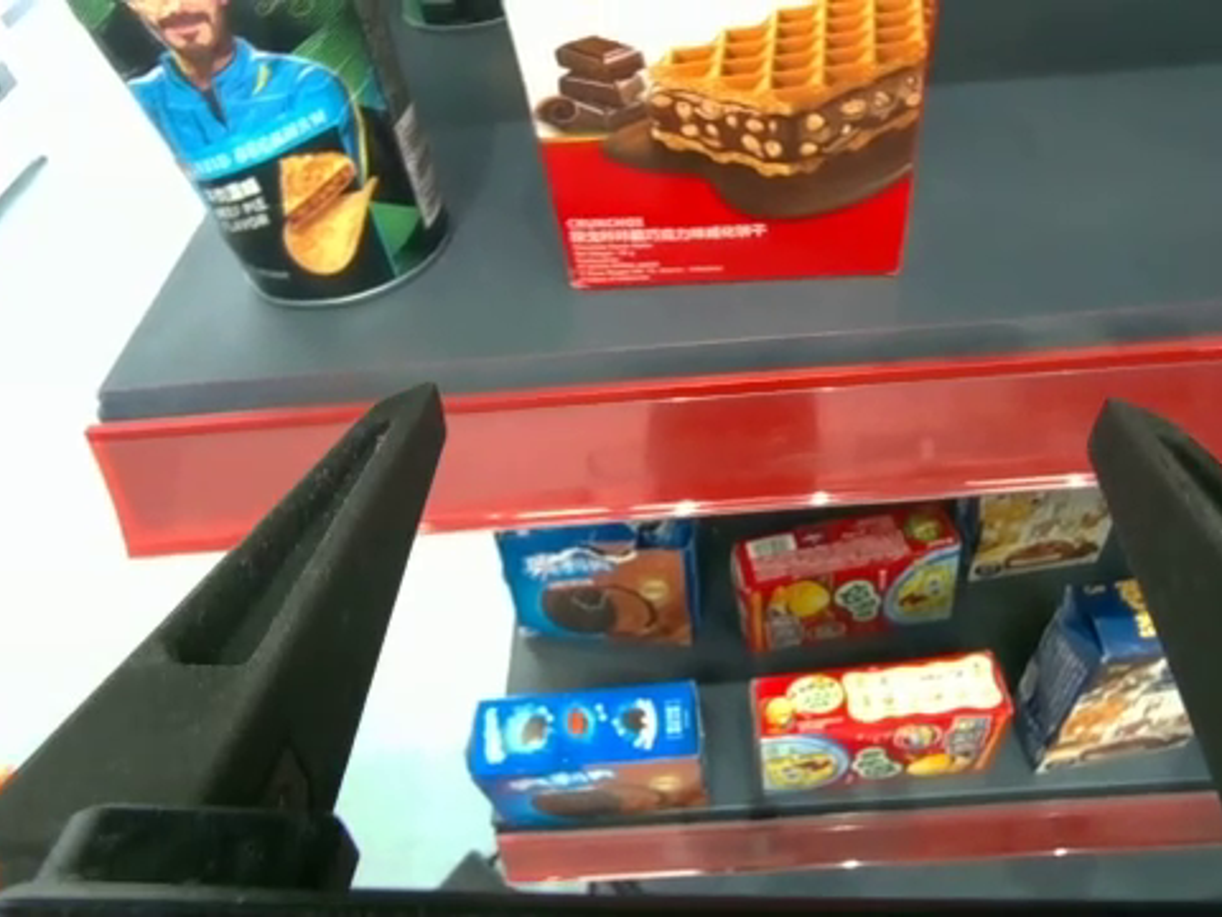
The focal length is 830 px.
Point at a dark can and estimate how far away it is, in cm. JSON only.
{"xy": [268, 87], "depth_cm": 18.8}
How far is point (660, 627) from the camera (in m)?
0.55
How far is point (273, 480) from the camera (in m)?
0.22
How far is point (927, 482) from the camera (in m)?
0.22
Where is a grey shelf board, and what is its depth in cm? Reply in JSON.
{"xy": [1205, 179], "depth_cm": 25.6}
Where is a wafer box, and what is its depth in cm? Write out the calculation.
Pixel: (726, 110)
Endpoints: (540, 143), (915, 143)
Span in the image = 915 - 540 = 375 px
Actual span: about 9.0 cm
Distance from the camera = focal length * actual span / span in the image = 830 * 9.0 / 375 = 19.9 cm
